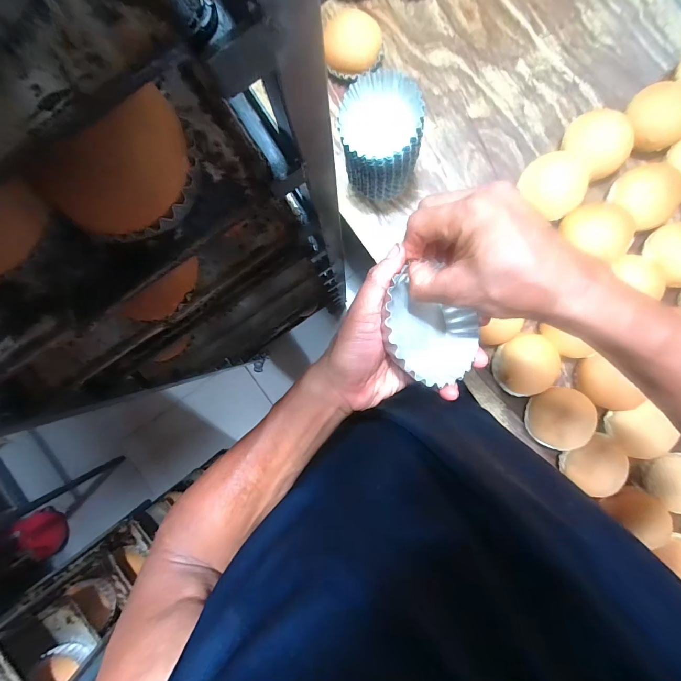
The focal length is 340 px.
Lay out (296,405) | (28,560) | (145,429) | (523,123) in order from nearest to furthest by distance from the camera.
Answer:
(296,405) → (523,123) → (28,560) → (145,429)

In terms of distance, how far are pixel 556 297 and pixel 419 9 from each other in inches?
23.92

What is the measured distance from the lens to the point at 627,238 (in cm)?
49.1

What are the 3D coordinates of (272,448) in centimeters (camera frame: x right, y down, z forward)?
(-5.9, 9.3, 29.7)

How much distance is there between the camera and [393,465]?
0.30 m

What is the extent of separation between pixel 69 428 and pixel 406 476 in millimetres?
1582

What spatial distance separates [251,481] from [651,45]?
2.716ft

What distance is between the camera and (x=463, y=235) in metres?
0.22

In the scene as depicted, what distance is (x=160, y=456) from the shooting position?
1.58m

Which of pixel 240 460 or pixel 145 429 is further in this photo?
pixel 145 429

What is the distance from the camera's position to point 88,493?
135.3 cm

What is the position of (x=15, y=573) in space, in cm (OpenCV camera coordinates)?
(-104.2, 74.8, 110.5)

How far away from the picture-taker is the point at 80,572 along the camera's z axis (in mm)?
670

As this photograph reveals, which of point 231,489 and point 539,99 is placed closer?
point 231,489

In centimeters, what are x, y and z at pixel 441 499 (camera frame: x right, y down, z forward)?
(7.4, 11.7, 25.3)

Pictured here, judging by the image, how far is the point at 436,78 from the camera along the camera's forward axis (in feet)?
1.82

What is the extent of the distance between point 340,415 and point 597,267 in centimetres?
21.4

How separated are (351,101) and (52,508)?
1.62m

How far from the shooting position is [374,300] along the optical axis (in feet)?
0.86

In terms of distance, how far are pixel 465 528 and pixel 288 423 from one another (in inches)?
6.05

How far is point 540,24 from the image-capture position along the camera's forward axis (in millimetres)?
539

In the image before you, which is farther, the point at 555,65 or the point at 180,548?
the point at 555,65

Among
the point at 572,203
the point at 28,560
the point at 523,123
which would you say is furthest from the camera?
the point at 28,560
